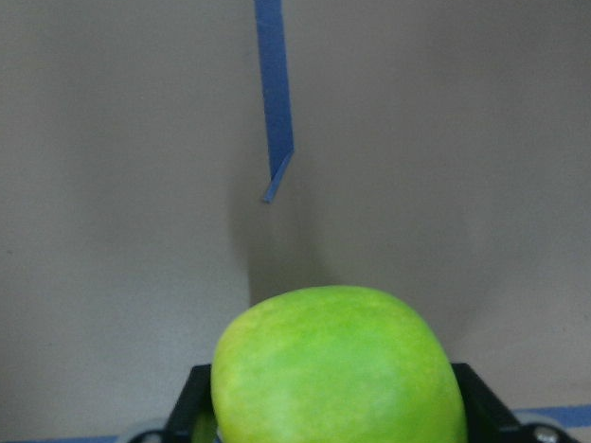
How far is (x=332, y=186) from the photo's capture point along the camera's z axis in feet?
0.55

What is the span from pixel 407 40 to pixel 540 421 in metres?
0.15

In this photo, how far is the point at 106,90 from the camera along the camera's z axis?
166 millimetres

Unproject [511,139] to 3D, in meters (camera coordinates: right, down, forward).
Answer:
(0.081, -0.031, 0.162)

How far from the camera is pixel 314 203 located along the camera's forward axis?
169 millimetres

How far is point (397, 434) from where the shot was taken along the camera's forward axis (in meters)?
0.12

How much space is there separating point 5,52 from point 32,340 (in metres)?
0.12

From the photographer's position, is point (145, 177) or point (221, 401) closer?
point (221, 401)

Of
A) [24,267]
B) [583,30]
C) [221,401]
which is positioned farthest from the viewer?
[24,267]

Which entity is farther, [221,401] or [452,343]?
[452,343]

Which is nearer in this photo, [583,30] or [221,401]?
[221,401]

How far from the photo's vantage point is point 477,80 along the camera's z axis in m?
0.16

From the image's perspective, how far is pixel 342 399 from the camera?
122 mm

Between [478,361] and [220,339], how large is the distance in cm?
10.3

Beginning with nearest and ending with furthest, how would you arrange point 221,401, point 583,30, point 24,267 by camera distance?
point 221,401
point 583,30
point 24,267

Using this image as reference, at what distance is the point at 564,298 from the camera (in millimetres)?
170

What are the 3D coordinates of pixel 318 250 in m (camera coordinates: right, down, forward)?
(0.009, 0.011, 0.172)

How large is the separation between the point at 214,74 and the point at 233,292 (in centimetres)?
8.5

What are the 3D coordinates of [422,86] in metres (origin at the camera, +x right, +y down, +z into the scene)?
(0.047, -0.050, 0.160)

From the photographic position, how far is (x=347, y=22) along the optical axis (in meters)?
0.16

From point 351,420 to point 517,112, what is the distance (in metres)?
0.12

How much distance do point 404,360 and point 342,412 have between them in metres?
0.02

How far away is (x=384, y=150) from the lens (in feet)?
0.54
